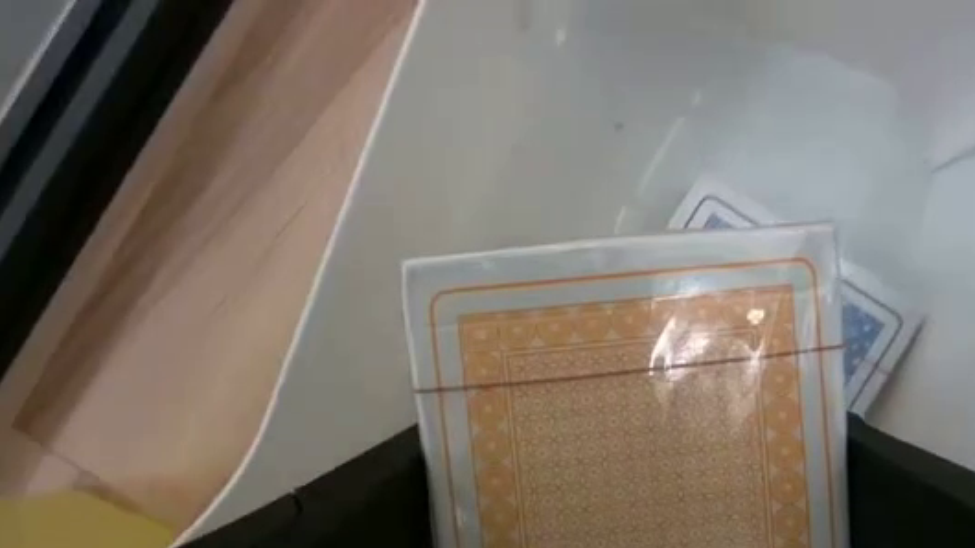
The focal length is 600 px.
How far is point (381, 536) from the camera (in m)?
0.079
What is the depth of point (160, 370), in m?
0.168
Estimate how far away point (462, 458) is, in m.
0.086
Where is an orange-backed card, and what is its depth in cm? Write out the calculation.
Pixel: (637, 468)
Endpoints: (427, 467), (846, 441)
Size in the image = sqrt((846 - 427)**2 + (467 - 441)**2) = 420 px
True size ~ 6.1 cm
Depth = focal length * true size / size in the image = 600 * 6.1 / 420 = 8.7 cm
